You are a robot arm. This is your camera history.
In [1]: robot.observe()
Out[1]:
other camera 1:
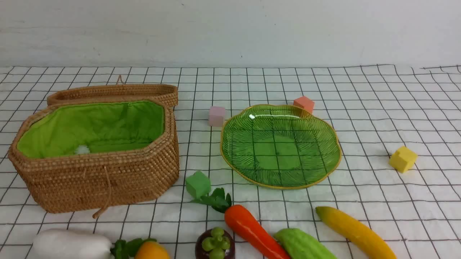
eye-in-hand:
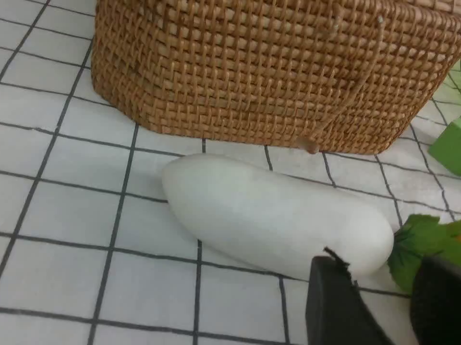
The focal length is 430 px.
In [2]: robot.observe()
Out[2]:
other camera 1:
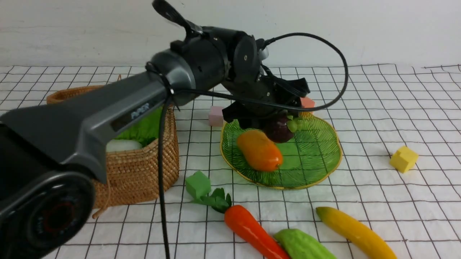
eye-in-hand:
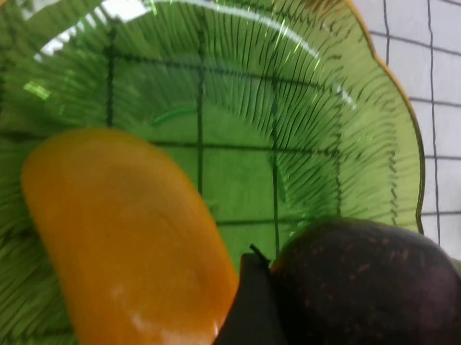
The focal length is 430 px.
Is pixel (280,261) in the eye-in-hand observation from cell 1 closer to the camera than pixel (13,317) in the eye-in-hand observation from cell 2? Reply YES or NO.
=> NO.
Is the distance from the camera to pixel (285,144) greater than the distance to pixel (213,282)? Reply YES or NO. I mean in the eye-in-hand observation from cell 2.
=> YES.
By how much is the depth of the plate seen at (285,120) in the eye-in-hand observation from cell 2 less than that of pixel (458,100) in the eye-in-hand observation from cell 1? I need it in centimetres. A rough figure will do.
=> 22
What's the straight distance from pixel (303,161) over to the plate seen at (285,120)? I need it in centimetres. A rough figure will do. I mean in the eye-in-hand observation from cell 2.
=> 3
